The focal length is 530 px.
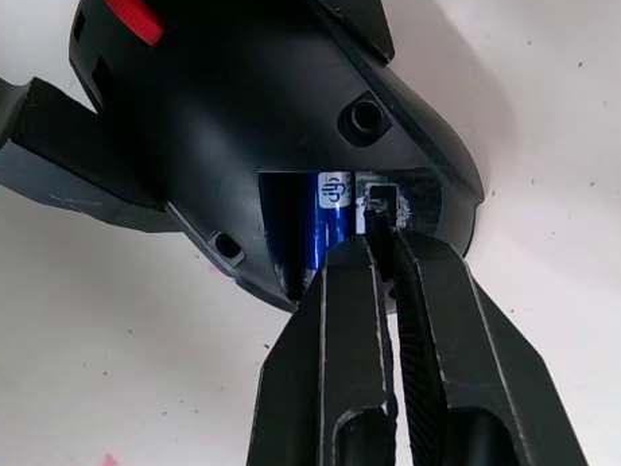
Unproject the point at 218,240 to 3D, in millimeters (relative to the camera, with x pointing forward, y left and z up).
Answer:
(115, 20, -2)

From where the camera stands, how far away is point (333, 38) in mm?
96

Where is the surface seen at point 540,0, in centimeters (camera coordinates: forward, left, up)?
(10.4, -4.8, 4.8)

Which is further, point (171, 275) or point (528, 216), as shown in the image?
point (171, 275)

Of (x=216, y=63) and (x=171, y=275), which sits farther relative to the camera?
(x=171, y=275)

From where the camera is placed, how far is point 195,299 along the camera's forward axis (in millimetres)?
148

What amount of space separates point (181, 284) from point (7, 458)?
10.7cm

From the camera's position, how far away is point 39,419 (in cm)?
18.0

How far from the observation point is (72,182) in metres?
0.103

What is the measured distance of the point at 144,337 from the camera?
6.18 inches

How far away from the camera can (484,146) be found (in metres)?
0.116

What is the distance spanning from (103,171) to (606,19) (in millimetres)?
107

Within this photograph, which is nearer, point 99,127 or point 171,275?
point 99,127

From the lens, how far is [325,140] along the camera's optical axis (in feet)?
0.320

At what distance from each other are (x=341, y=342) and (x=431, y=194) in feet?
0.154

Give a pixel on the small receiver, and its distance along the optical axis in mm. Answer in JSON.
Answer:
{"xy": [371, 201], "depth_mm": 110}

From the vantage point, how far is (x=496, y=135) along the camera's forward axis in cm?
11.5

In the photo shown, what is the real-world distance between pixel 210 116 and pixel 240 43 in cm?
1.5

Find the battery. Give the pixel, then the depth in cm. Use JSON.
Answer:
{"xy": [330, 220], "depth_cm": 11.3}
